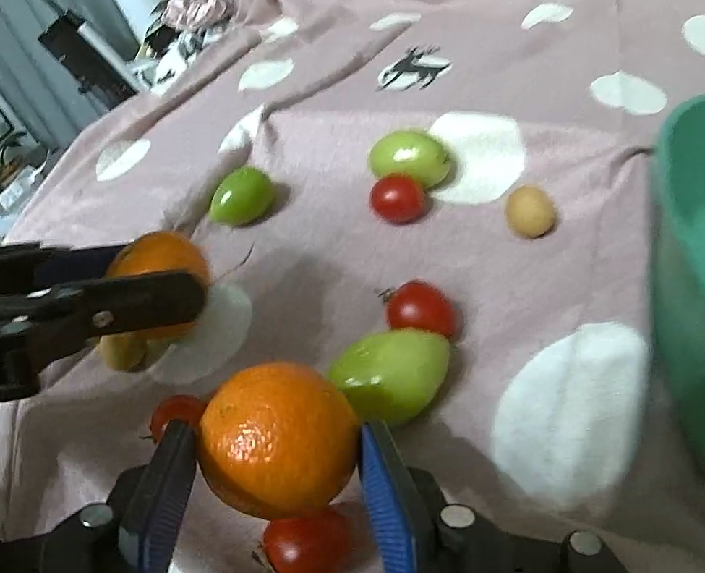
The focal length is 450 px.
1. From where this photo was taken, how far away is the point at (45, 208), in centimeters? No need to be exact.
42 centimeters.
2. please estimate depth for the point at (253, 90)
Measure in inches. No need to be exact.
18 inches.
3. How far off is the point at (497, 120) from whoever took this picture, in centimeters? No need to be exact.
25 centimeters.
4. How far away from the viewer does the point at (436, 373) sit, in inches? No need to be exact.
6 inches.
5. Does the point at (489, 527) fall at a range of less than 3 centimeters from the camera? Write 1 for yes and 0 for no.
0
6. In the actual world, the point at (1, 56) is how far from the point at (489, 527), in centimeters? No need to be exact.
256 centimeters.
